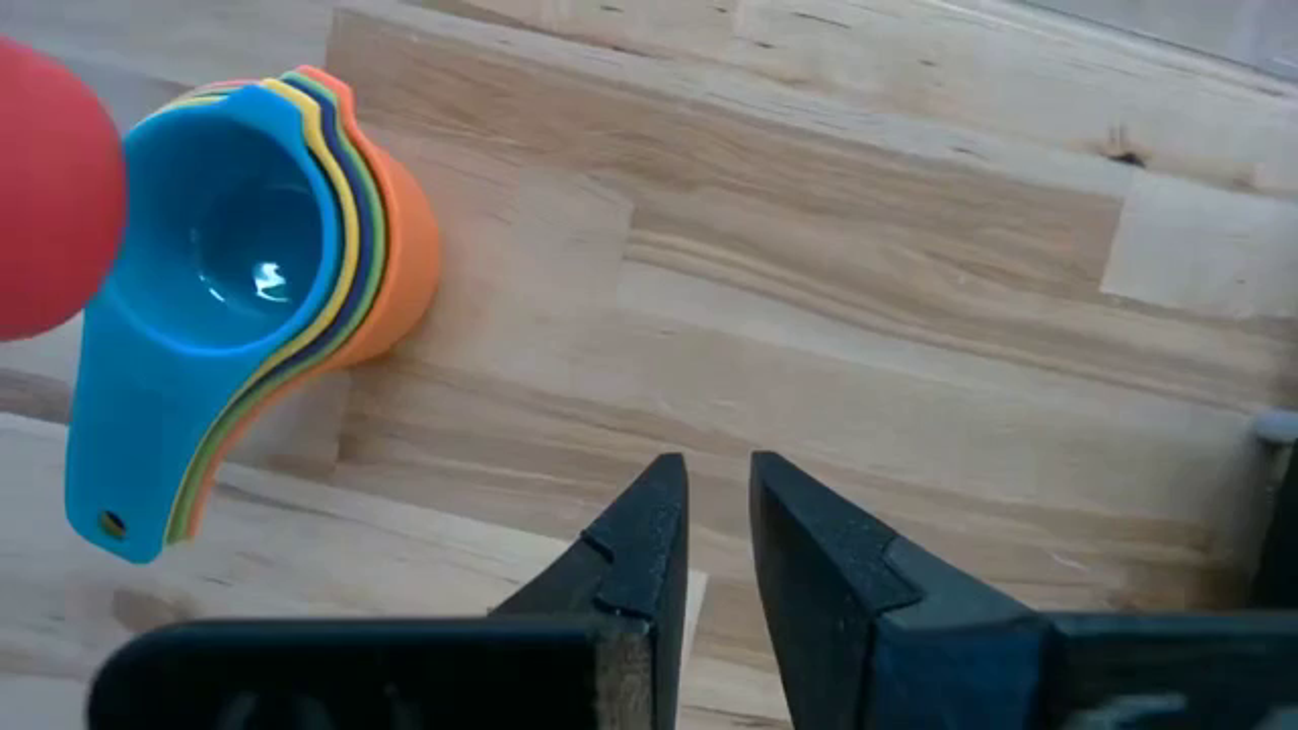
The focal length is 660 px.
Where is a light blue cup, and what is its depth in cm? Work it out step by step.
Location: (213, 254)
Opposite edges: (151, 559), (257, 88)
Size in pixels = sqrt((257 - 151)**2 + (559 - 88)**2) = 483 px
Physical size ~ 13.9 cm
Distance from the camera = focal length * physical size / size in pixels = 660 * 13.9 / 483 = 19.0 cm
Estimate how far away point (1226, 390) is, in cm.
23.9
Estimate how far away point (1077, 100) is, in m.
0.232
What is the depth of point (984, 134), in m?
0.234
